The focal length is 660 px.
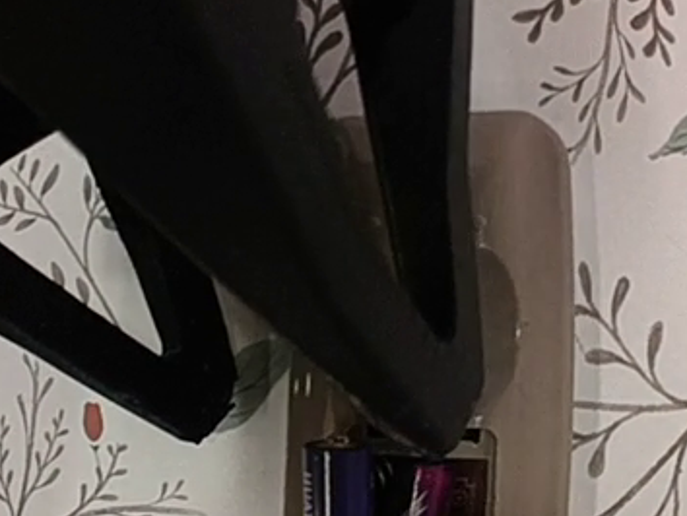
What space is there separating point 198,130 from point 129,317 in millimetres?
103

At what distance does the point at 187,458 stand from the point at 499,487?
0.215 ft

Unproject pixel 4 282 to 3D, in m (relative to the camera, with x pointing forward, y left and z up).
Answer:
(0.090, 0.050, -0.004)

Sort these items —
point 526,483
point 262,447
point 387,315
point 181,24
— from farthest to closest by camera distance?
point 262,447 → point 526,483 → point 387,315 → point 181,24

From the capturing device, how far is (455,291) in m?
0.09

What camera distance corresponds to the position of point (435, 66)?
3.19 inches

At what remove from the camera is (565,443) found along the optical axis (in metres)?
0.10

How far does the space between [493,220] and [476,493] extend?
0.04 m

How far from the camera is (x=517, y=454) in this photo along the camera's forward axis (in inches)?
3.92

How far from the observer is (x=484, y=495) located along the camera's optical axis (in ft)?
0.32

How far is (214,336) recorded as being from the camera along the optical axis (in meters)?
0.12

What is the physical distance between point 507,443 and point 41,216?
118mm

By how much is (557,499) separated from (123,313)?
0.316ft

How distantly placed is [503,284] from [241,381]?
0.187 feet

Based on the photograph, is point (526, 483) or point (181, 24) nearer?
point (181, 24)

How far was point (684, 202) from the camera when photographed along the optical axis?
0.12 meters

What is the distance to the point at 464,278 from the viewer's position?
0.286ft

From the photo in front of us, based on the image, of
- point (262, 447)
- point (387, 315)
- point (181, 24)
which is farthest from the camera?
point (262, 447)

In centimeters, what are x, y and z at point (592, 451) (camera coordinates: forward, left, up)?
(11.5, -4.7, -3.6)

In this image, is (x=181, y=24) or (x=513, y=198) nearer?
(x=181, y=24)

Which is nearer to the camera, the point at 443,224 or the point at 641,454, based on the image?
the point at 443,224

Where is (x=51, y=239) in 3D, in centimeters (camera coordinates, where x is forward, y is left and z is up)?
(14.7, 7.0, 0.4)

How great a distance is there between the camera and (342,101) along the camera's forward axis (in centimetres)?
13.8
